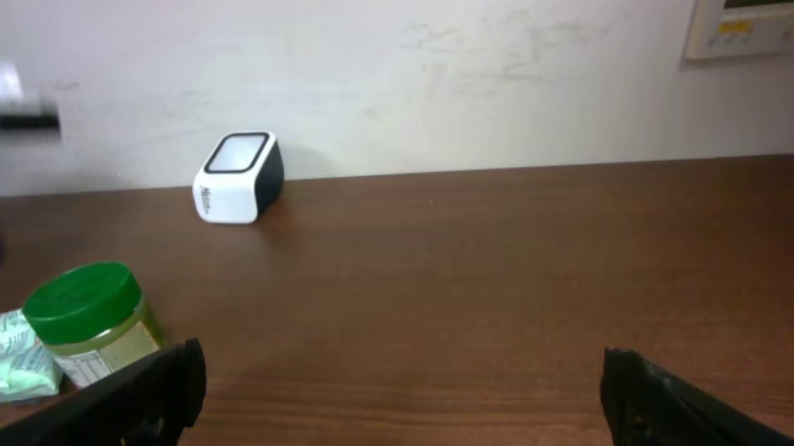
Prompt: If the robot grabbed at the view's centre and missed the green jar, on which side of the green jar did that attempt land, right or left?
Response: right

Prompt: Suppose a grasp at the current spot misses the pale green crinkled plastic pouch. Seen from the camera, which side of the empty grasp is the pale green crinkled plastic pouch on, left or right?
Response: left

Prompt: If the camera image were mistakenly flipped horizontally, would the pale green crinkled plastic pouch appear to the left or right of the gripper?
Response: right

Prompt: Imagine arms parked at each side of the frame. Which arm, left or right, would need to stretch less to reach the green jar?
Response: left

